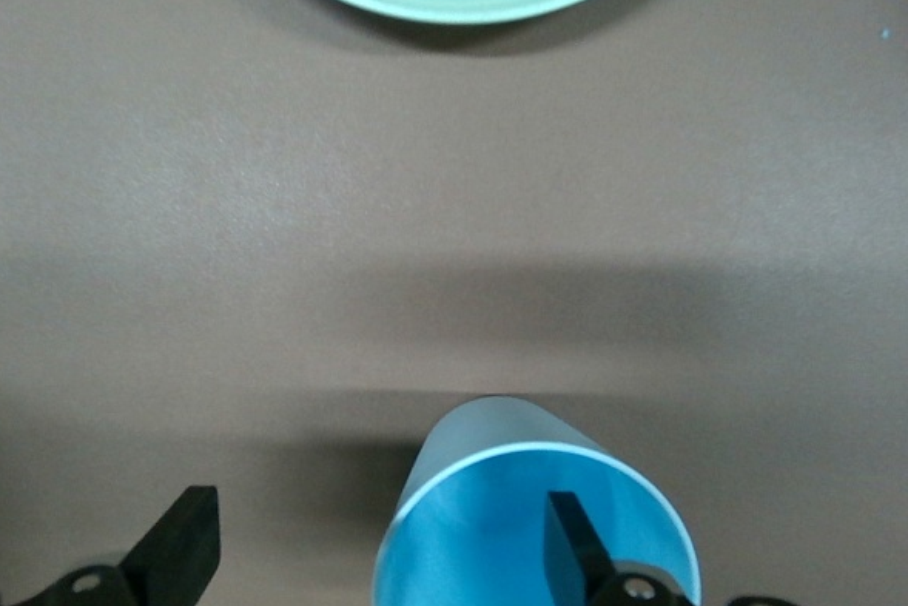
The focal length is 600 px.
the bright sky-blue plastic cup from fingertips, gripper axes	right 24 millimeters / down 32 millimeters / forward 23 millimeters
